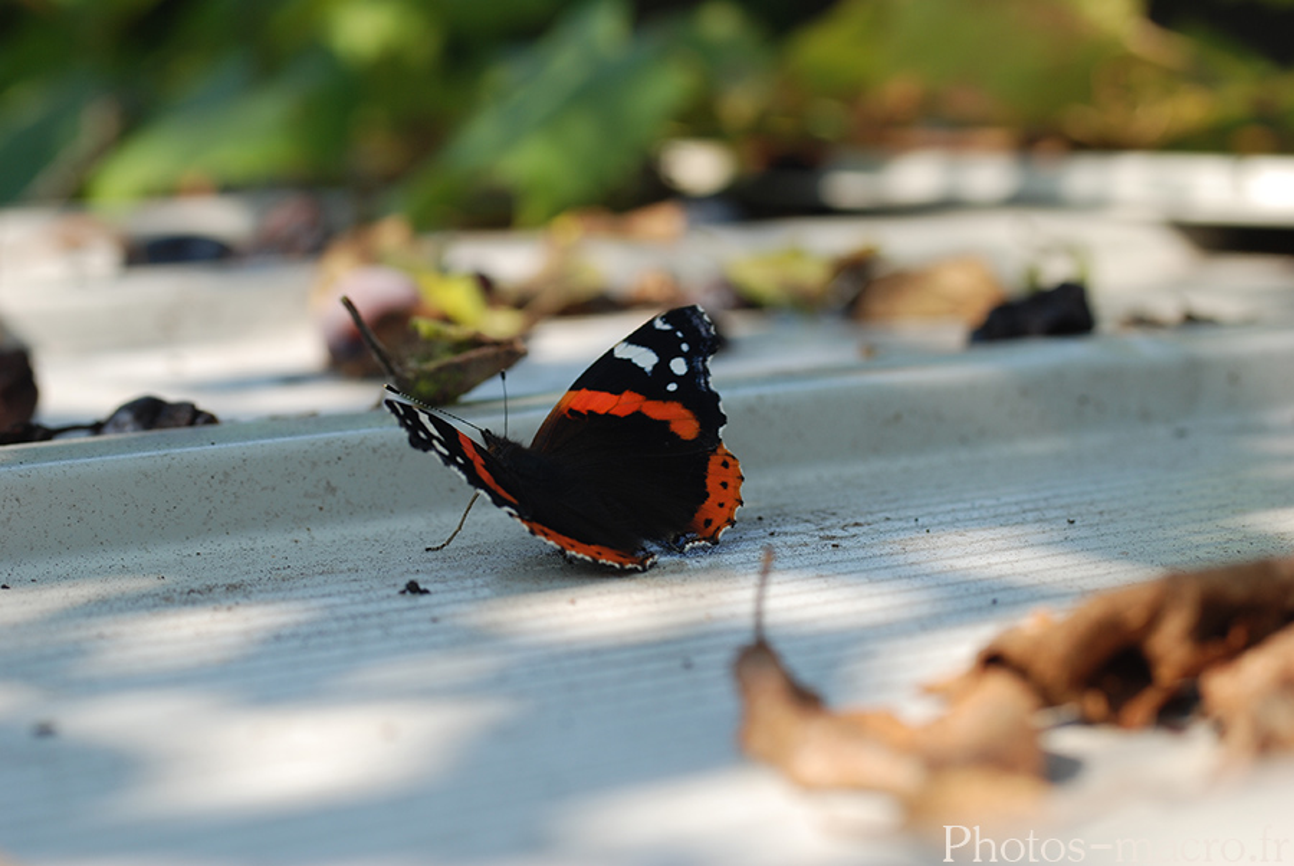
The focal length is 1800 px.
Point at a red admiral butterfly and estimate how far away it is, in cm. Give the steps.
Position in the image: (610, 450)
Opposite edges: (411, 445), (722, 425)
Apparent span = sqrt((722 - 411)**2 + (445 - 425)**2) = 312 px
True span ~ 4.0 cm
Depth = focal length * true span / apparent span = 1800 * 4.0 / 312 = 23.1 cm
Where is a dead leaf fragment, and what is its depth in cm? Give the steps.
Position in the image: (896, 747)
Opposite edges: (744, 712), (1043, 767)
Apparent span = sqrt((1043 - 744)**2 + (767 - 712)**2) = 304 px
True span ~ 3.0 cm
Depth = focal length * true span / apparent span = 1800 * 3.0 / 304 = 17.8 cm
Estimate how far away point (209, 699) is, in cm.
20.1
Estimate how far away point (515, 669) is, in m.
0.206
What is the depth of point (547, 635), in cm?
21.5
